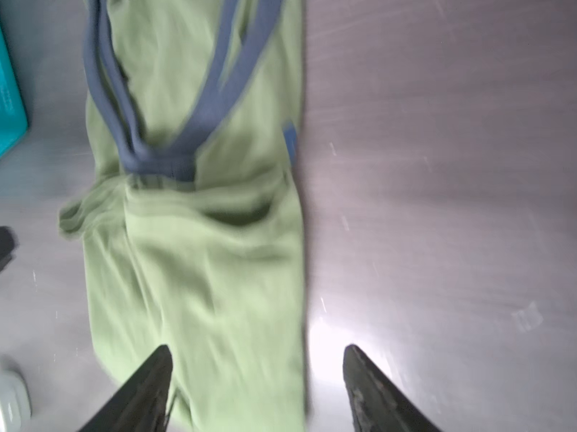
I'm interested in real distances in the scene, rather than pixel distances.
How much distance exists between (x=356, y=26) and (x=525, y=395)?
21.6 centimetres

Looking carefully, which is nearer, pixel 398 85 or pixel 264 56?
pixel 398 85

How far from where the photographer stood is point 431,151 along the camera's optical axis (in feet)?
0.475

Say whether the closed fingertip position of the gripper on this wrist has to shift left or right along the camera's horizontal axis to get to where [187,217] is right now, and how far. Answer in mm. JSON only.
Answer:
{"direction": "left", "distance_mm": 55}

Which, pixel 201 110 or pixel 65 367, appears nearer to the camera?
pixel 201 110

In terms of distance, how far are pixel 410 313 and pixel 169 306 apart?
162 mm

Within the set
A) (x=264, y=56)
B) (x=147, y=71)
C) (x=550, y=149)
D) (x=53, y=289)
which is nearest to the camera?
(x=550, y=149)

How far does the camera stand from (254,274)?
0.521ft

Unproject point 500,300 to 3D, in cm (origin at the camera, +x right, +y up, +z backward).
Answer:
(11.4, -4.3, -14.4)

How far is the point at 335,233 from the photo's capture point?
0.552 ft

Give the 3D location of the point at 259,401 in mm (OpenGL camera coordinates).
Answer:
(-23, -135, -187)

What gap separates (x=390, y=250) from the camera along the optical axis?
0.159 m

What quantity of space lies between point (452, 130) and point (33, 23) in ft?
1.441

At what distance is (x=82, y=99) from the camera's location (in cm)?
24.3

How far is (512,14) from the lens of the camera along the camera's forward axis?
12.8 cm

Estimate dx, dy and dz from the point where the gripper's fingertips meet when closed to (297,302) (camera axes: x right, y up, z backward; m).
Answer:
(0.016, -0.006, -0.076)

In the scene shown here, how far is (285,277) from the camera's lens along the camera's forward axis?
0.161 metres

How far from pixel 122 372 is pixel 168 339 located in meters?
0.084

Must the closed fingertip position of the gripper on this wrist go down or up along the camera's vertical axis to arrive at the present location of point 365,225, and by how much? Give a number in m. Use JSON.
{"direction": "up", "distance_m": 0.045}

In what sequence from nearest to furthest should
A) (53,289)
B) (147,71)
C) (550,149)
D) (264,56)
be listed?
(550,149), (264,56), (147,71), (53,289)

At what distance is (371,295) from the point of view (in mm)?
166

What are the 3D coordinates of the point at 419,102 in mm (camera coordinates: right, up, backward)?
(72, 59, -144)

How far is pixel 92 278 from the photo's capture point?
0.749 ft

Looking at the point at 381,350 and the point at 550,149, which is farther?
the point at 381,350

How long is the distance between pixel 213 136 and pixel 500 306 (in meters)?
0.206

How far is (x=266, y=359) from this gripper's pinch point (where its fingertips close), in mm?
96

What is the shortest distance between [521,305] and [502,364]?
1.35 inches
